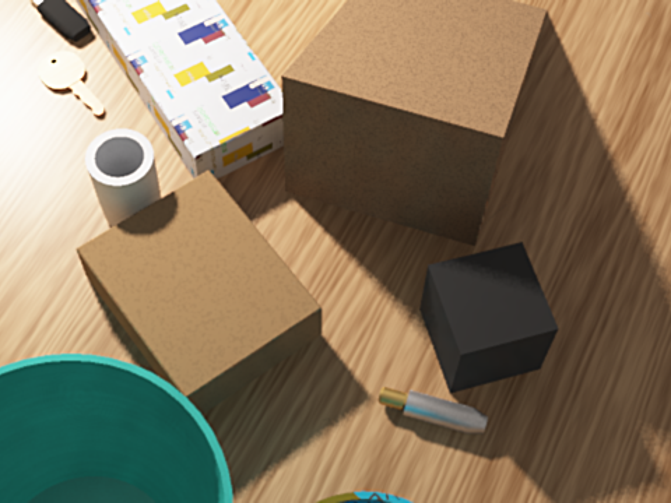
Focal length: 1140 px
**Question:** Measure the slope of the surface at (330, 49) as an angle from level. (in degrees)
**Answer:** 31

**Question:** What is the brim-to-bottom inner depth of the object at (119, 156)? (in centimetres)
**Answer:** 4.7

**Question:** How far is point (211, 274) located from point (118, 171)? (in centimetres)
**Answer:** 8.8

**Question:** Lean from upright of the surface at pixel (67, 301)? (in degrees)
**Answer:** 90

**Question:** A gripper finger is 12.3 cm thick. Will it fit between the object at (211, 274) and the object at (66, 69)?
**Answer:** No.

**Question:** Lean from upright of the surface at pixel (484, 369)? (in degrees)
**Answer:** 0

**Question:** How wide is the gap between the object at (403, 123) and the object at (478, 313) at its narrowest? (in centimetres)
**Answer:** 2.8

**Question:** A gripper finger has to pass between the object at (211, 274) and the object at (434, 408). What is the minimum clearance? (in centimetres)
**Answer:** 4.4

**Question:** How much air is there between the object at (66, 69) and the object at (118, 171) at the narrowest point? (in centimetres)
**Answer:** 4.8

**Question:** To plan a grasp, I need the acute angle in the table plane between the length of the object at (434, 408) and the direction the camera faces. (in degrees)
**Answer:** 75

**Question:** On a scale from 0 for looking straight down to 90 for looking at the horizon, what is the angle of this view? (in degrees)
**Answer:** 29

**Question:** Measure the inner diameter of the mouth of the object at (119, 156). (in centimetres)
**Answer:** 2.5

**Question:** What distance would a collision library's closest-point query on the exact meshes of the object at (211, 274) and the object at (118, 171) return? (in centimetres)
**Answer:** 0.5

